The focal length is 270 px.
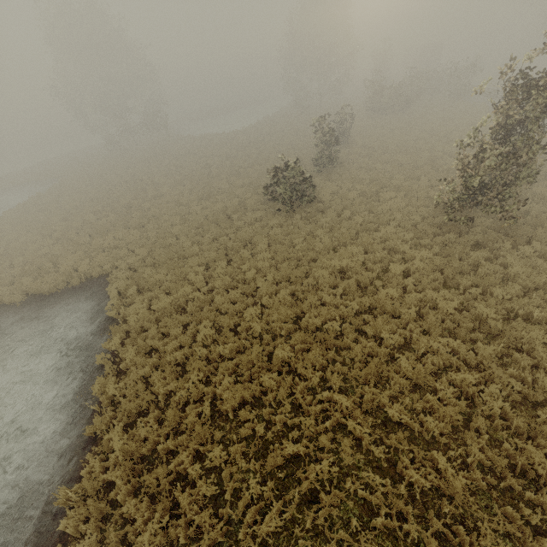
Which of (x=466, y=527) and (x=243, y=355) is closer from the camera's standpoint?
(x=466, y=527)

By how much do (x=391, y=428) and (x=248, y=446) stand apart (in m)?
3.59

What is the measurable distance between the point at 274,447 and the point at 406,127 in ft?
101

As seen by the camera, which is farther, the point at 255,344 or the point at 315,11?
the point at 315,11

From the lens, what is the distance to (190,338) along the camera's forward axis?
959 centimetres

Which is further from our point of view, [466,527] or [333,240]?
[333,240]

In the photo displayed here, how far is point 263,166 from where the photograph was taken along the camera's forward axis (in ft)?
81.0

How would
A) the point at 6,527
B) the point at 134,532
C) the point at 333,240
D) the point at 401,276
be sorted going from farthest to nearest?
the point at 333,240, the point at 401,276, the point at 6,527, the point at 134,532

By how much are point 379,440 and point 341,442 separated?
0.93 metres

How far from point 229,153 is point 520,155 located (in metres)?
26.0

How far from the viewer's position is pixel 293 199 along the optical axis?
18.3 metres

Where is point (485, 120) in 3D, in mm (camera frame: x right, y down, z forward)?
(7681, -5517, 9891)

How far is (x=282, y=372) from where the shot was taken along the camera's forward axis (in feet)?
27.6

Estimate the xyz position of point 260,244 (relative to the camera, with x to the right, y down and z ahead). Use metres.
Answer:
(-0.67, -1.50, 13.89)

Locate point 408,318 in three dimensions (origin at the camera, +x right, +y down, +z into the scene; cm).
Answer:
(442, 146, 891)

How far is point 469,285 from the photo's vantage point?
31.9 feet

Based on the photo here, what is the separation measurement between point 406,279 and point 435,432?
18.9 ft

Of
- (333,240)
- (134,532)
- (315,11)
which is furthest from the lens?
(315,11)

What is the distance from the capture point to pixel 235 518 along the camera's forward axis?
225 inches

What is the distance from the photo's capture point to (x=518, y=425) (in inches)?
241

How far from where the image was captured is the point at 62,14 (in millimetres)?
31172

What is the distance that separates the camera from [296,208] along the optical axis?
16.2m
